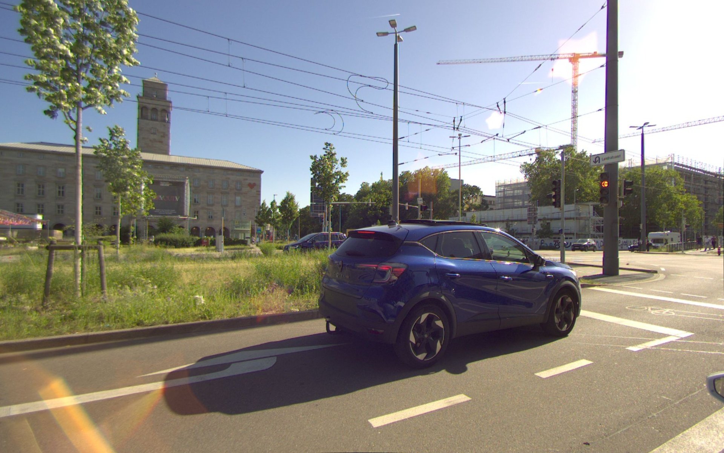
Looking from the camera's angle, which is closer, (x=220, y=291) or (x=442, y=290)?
(x=442, y=290)

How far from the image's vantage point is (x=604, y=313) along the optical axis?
6.83 meters

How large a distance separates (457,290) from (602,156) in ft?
39.3

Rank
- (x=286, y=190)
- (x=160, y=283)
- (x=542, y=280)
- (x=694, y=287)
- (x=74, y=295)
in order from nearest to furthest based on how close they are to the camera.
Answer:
(x=542, y=280)
(x=74, y=295)
(x=160, y=283)
(x=694, y=287)
(x=286, y=190)

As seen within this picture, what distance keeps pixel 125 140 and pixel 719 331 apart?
19.1m

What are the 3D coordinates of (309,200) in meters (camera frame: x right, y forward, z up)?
(-6.10, 41.05, 3.04)

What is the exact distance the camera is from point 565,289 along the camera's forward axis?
18.2ft

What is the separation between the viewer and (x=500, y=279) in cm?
479

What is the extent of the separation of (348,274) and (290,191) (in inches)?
1601

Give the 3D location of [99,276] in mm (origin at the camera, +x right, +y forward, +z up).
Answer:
(-4306, 6032, -733)

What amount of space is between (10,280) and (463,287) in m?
8.27

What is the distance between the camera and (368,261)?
13.4 ft

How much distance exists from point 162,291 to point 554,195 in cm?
1419

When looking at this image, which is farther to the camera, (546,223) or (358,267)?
(546,223)

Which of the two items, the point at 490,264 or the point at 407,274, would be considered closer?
the point at 407,274

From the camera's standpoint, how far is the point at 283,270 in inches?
318

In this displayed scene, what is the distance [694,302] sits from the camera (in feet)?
26.5

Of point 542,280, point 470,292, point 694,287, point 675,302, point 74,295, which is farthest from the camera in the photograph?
point 694,287

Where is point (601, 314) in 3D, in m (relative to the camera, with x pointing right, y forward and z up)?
(4.32, 6.79, -1.50)

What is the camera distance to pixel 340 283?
4.36 m

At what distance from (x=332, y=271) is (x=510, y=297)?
2.36 m

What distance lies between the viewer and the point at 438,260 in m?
4.30

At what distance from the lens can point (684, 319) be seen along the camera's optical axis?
6.57m
